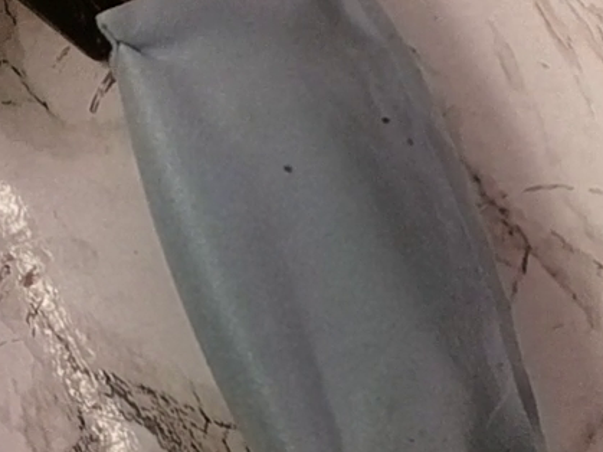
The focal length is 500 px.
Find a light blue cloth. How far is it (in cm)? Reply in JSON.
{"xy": [330, 256], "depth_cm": 9.6}
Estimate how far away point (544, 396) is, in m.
0.10
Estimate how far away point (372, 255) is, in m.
0.10
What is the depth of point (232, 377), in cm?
9.4
